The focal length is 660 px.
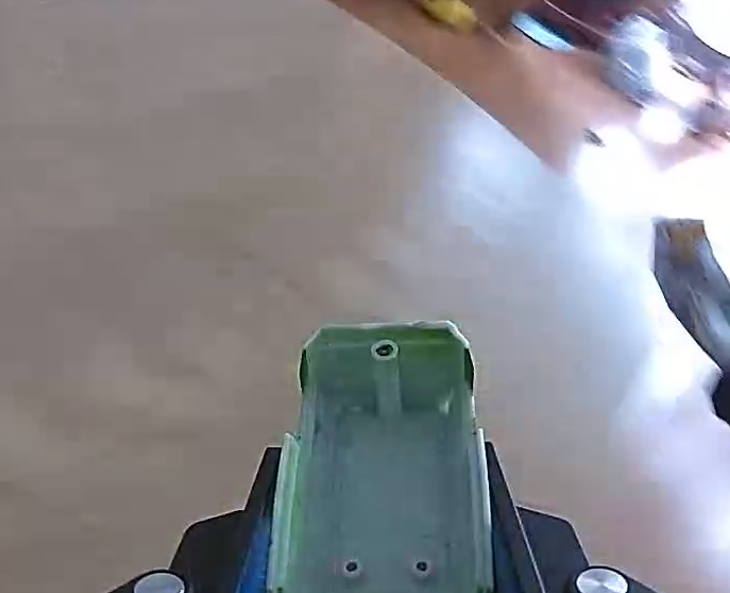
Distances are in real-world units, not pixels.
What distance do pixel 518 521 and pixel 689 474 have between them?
0.271m

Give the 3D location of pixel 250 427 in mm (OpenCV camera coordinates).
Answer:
(-43, 49, 238)

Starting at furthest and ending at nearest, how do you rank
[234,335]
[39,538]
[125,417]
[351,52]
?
[351,52]
[234,335]
[125,417]
[39,538]

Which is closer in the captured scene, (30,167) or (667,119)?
(30,167)

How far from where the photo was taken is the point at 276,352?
0.876ft

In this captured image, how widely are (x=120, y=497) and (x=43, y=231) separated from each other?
0.129 metres

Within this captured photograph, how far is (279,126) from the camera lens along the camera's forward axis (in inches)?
14.93

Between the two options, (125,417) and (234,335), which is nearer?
(125,417)

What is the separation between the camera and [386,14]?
1.725m

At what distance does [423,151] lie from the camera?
0.419 m

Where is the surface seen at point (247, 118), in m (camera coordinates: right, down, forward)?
(-0.070, -0.105, 0.373)

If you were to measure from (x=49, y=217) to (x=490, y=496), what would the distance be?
24.7cm

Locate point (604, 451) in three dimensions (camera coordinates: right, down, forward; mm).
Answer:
(116, 75, 296)

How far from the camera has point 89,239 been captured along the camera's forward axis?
0.884 feet

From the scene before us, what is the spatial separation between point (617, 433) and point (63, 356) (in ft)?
0.847

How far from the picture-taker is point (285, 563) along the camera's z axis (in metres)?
0.084

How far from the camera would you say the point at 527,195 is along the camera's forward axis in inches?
17.02

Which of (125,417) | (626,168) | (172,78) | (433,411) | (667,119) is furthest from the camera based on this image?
(667,119)

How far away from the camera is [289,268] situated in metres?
0.302

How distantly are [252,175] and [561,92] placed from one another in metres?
1.689

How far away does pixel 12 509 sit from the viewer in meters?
0.182

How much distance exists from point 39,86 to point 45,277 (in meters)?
0.150
